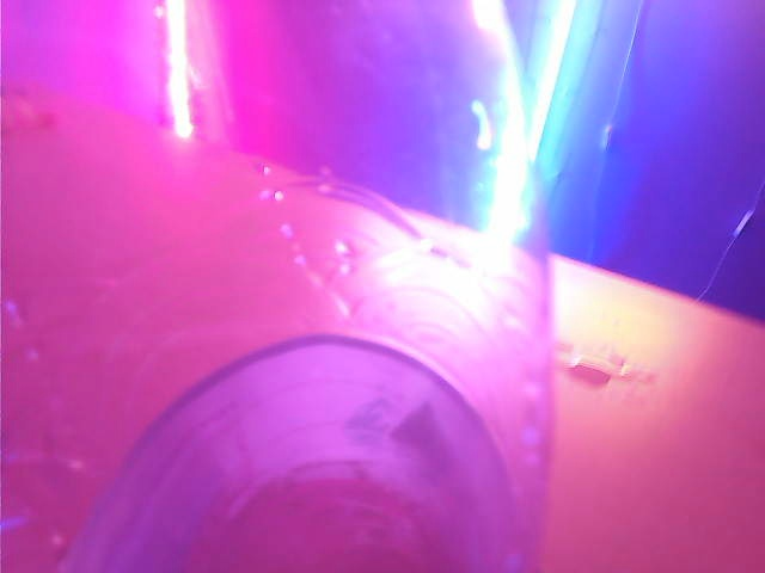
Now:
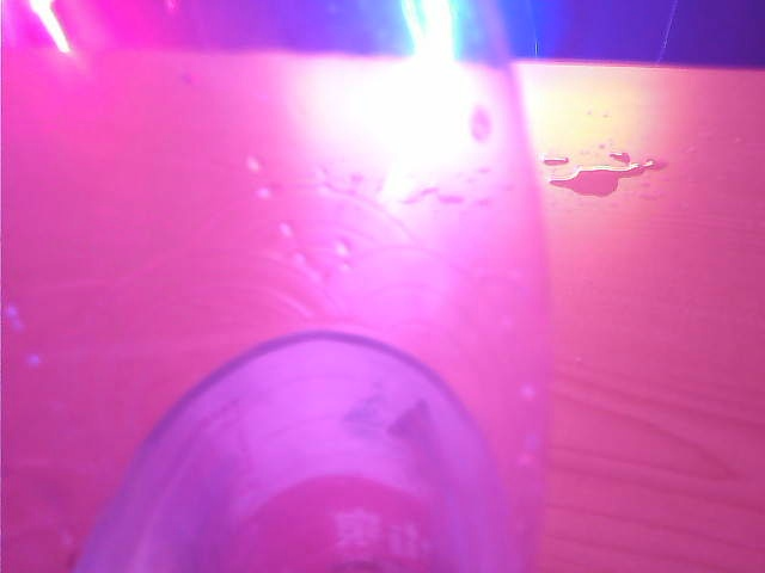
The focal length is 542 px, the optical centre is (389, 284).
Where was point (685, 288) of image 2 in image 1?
[639, 472]
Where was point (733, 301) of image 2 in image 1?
[678, 496]
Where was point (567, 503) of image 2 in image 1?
out of view
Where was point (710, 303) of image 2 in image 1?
[657, 491]
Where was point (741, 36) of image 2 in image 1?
out of view
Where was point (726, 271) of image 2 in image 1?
[679, 470]
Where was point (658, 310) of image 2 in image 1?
[609, 483]
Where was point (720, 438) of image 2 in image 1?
out of view
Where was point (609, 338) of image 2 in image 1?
[559, 492]
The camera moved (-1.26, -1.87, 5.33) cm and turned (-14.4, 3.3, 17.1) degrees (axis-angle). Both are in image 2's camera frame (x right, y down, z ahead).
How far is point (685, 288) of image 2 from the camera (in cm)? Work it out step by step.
Same point in image 1: (639, 472)
Lens distortion: small
Corrected for the turn = (639, 472) rotated by (14.4, -3.3, -17.1) degrees = (616, 257)
Shift in x = 616 - 685 = -69 px
Pixels from centre = 616 - 389 = 227 px
Depth = (focal length * move right - pixels from centre * move ahead) / shift = (542 * (-1.26) - 227 * 5.33) / (-69) = (-682.92 - 1209.91) / (-69) = -1892.83 / (-69) = 27.4 cm
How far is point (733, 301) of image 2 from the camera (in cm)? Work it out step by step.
Same point in image 1: (678, 496)
Lens distortion: small
Corrected for the turn = (678, 496) rotated by (14.4, -3.3, -17.1) degrees = (654, 267)
Shift in x = 654 - 733 = -79 px
Pixels from centre = 654 - 389 = 265 px
Depth = (focal length * move right - pixels from centre * move ahead) / shift = (542 * (-1.26) - 265 * 5.33) / (-79) = (-682.92 - 1412.45) / (-79) = -2095.37 / (-79) = 26.5 cm
